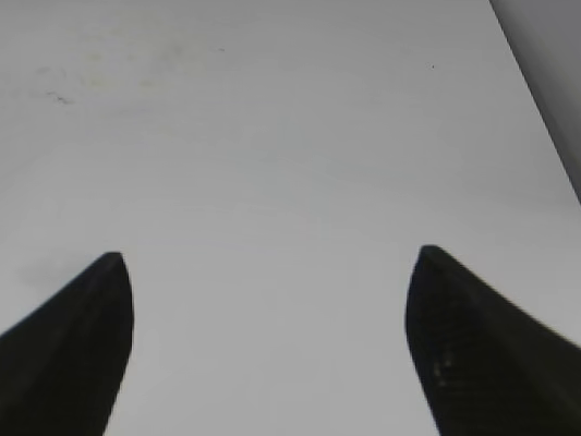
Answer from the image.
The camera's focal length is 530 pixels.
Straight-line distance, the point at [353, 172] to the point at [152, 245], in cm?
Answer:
15.9 cm
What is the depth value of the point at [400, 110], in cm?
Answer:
The camera is 45.1 cm from the point at [400, 110].
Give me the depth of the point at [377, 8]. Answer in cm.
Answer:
The depth is 53.3 cm.
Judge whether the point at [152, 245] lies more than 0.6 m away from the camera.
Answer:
nope
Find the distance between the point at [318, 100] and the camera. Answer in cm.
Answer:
Close to 44.8 cm.
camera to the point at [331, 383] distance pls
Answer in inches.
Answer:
It's roughly 12.4 in from the lens.
